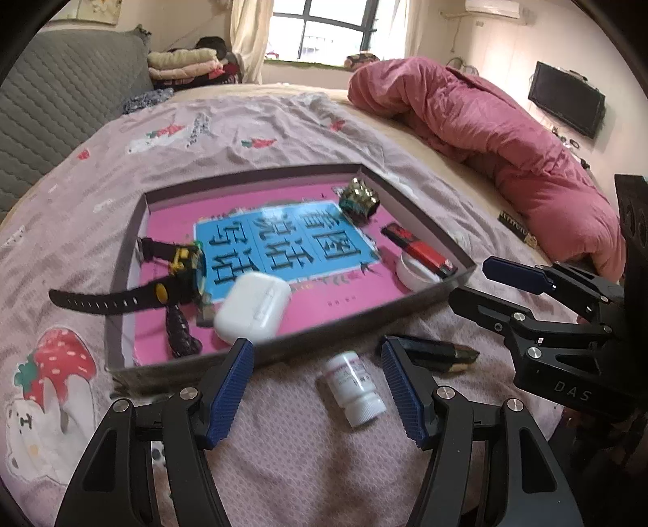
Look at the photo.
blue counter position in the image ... No blue counter in this image
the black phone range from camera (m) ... Not in frame
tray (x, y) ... column 126, row 260
